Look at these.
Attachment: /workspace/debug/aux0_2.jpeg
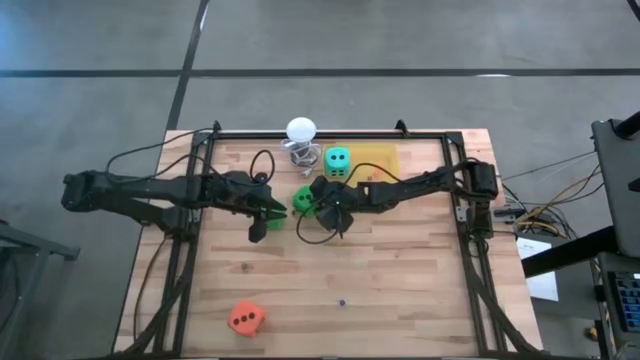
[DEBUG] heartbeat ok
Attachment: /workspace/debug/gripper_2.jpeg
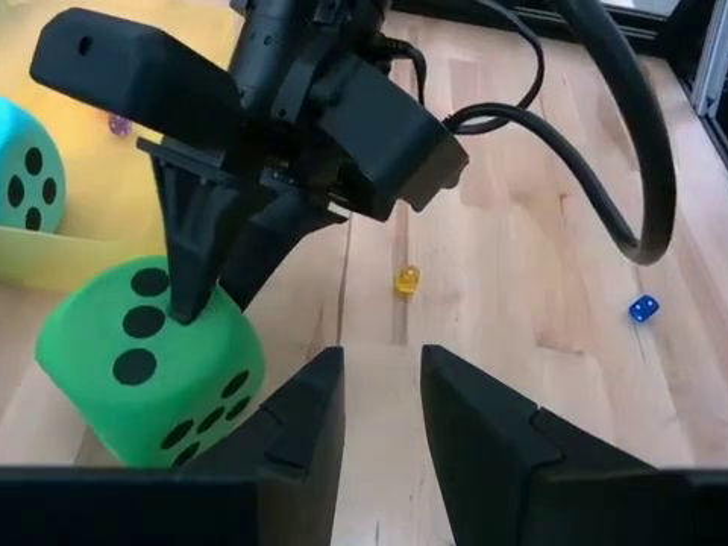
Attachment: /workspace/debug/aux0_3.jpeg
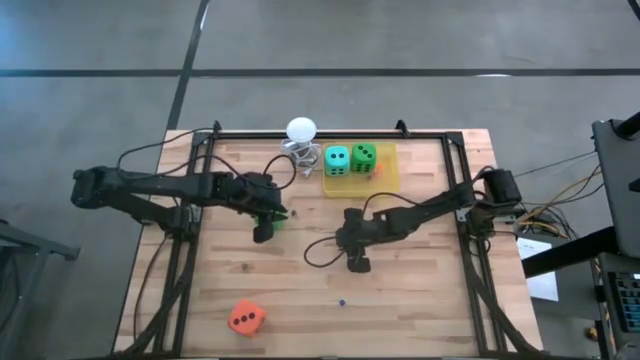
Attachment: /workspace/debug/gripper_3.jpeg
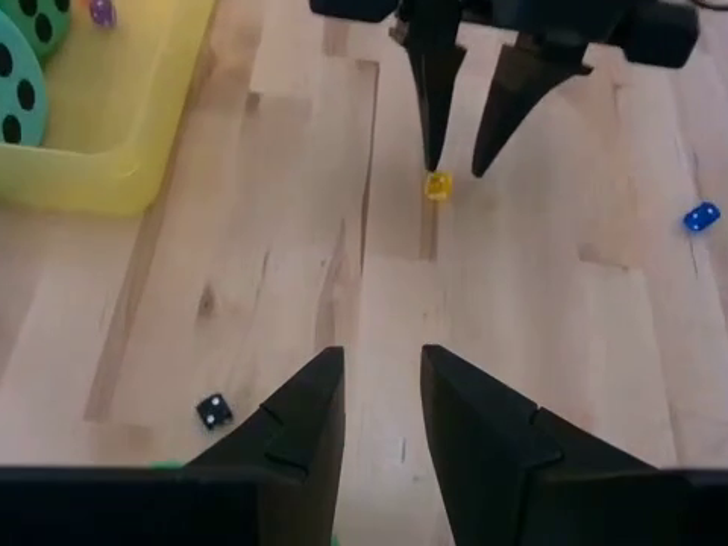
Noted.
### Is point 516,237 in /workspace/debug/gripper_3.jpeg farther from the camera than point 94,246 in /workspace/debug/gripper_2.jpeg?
yes

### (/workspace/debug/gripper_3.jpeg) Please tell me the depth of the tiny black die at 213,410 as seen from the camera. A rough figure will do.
about 23 centimetres

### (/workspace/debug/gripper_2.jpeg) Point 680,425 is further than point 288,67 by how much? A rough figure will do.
about 12 centimetres

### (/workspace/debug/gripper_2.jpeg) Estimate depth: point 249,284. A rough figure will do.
about 25 centimetres

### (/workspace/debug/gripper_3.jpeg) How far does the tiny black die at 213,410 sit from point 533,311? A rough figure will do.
about 18 centimetres

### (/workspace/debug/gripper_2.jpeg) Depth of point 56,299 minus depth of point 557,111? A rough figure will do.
about -21 centimetres

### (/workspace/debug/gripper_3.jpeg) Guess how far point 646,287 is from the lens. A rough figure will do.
about 30 centimetres

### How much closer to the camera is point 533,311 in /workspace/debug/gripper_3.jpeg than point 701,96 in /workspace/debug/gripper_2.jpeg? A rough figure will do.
26 centimetres

